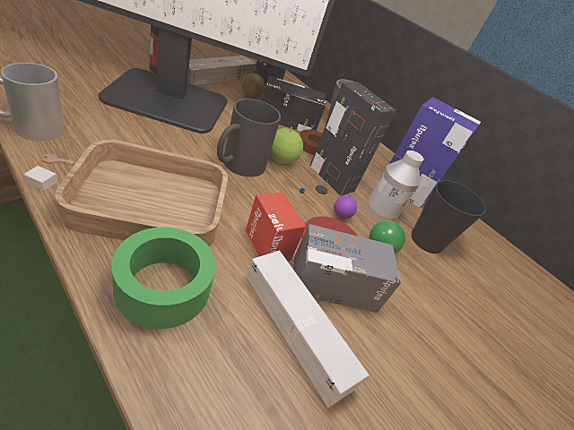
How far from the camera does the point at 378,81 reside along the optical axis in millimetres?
1020

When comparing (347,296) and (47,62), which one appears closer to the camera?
(347,296)

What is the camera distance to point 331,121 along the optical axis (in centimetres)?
66.2

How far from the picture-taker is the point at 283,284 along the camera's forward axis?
45.3cm

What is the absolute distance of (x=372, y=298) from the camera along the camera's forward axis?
0.491 m

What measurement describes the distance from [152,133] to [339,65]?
0.664 m

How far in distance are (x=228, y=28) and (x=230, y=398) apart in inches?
23.22

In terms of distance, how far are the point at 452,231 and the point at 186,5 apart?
1.934ft

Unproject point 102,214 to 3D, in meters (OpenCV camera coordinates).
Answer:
(-0.228, -0.001, 0.457)

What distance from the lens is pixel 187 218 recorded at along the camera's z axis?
0.539 meters

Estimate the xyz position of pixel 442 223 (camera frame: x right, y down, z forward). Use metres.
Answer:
(0.249, 0.014, 0.591)

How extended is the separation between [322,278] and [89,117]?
50.0 centimetres

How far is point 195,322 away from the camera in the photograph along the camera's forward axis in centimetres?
42.8

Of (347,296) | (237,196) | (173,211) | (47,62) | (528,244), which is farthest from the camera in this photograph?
(528,244)

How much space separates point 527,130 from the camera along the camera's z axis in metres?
0.787

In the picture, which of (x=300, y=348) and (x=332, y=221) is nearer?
(x=300, y=348)

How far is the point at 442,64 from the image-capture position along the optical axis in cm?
88.2

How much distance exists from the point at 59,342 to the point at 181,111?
3.131 ft

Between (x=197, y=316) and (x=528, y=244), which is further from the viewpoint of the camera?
(x=528, y=244)

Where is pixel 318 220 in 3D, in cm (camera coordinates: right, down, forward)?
(5.3, 1.0, 61.5)

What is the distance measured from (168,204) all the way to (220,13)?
0.352 m

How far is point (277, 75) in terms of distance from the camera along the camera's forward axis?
2.922 feet

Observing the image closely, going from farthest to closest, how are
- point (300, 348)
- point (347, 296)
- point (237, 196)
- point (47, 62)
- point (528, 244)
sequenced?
point (528, 244) > point (47, 62) > point (237, 196) > point (347, 296) > point (300, 348)
